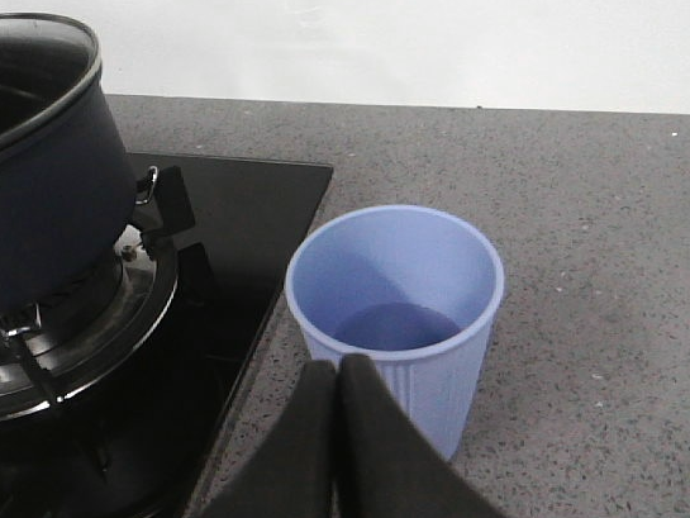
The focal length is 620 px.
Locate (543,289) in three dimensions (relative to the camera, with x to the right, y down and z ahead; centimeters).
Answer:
(11.6, 1.8, 36.5)

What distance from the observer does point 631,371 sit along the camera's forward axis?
1.047 ft

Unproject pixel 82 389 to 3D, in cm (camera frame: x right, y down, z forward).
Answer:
(-13.7, 6.8, 32.8)

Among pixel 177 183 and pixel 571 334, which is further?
pixel 177 183

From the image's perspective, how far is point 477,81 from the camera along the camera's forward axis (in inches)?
20.07

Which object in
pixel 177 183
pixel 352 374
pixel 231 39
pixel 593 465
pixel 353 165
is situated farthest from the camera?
pixel 231 39

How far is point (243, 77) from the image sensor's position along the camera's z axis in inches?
21.81

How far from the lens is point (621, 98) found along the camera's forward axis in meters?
0.496

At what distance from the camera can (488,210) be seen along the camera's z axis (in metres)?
0.421

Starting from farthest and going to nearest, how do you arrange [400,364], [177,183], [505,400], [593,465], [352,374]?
1. [177,183]
2. [505,400]
3. [593,465]
4. [400,364]
5. [352,374]

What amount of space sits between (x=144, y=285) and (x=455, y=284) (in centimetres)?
20.4

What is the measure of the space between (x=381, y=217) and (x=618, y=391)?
5.95 inches

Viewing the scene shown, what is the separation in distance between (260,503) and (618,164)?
43.8 centimetres

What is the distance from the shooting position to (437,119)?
0.507 meters

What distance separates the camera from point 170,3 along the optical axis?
1.693ft

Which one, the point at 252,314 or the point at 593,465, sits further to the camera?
the point at 252,314

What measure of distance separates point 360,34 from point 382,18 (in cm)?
2.4

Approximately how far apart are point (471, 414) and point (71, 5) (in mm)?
482

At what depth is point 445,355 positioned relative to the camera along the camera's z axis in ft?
0.695

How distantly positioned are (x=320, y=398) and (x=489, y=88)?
46.6 centimetres

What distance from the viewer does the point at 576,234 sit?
1.302ft

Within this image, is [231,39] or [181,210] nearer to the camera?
[181,210]

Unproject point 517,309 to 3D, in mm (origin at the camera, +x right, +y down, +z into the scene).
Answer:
(98, 29, 355)
